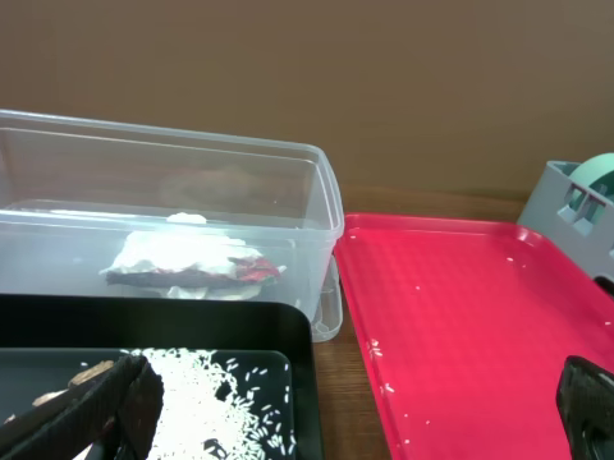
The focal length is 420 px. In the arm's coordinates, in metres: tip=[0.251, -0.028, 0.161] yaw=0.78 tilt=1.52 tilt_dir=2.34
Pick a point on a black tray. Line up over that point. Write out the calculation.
Black tray: at (24, 337)
Where the gripper would land: below the image
Error right in the image ≈ -0.199 m
Error up in the image ≈ 0.140 m
Image right, in the arm's axes = (cos(yaw), sin(yaw)) = (cos(0.78), sin(0.78)) = (0.711, 0.703)
Image up, in the arm's axes = (-sin(yaw), cos(yaw)) = (-0.703, 0.711)
Move = error right · image right + error up · image up = -0.199 · (0.711, 0.703) + 0.140 · (-0.703, 0.711) = (-0.240, -0.040) m
Target = tip + move = (0.251, -0.028) + (-0.240, -0.040) = (0.011, -0.068) m
Distance to move = √((-0.240)² + (-0.040)²) = 0.243 m
Lined up already (within 0.02 m)? 0.243 ≥ 0.02, so no
